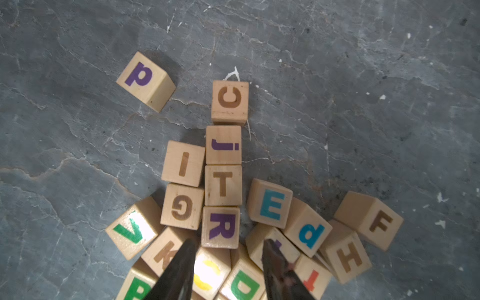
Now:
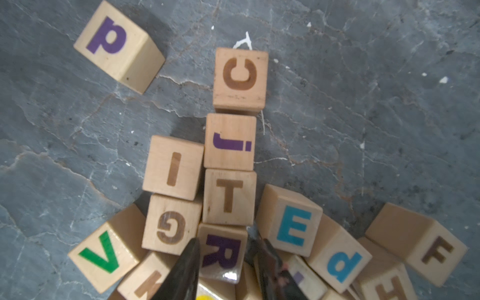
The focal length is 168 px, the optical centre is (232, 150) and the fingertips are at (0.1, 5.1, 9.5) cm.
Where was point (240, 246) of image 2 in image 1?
[235, 219]
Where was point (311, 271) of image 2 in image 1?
[286, 240]
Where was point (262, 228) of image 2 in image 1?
[250, 210]
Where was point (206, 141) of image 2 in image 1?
[206, 145]
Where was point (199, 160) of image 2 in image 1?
[202, 158]
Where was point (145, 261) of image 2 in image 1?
[162, 234]
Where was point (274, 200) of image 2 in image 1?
[257, 186]
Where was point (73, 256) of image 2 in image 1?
[108, 230]
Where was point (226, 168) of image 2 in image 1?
[221, 163]
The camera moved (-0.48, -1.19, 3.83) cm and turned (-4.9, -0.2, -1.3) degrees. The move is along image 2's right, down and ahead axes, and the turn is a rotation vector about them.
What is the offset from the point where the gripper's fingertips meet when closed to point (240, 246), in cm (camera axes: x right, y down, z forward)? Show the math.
Match in image 1: (235, 219)
Lens distortion: small
Corrected for the turn = (235, 219) rotated by (4.9, 0.2, 1.3) degrees = (234, 203)
Shift in y = 203 - 246 = -43 px
Pixels from centre = 203 - 150 = 53 px
Depth = (focal length * move down - pixels from centre * move ahead) / shift = (168 * (-1.19) - 53 * 3.83) / (-43) = (-199.92 - 202.99) / (-43) = -402.91 / (-43) = 9.4 cm
Right of the camera: about 0.5 cm
Down from the camera: about 5.0 cm
Offset = (right, down, depth) - fingertips = (0.5, 5.0, 9.4) - (0.1, 5.1, 9.5) = (0.4, -0.1, -0.1) cm
Is that point where the fingertips would close? yes
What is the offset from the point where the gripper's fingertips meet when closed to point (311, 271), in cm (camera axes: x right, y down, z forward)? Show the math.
Match in image 1: (286, 240)
Lens distortion: small
Corrected for the turn = (286, 240) rotated by (4.9, 0.2, 1.3) degrees = (283, 224)
Shift in y = 224 - 271 = -47 px
Pixels from centre = 224 - 150 = 74 px
Depth = (focal length * move down - pixels from centre * move ahead) / shift = (168 * (-1.19) - 74 * 3.83) / (-47) = (-199.92 - 283.42) / (-47) = -483.34 / (-47) = 10.3 cm
Right of the camera: about 4.8 cm
Down from the camera: about 7.0 cm
Offset = (right, down, depth) - fingertips = (4.8, 7.0, 10.3) - (0.1, 5.1, 9.5) = (4.7, 1.9, 0.8) cm
Is that point where the fingertips would close? no
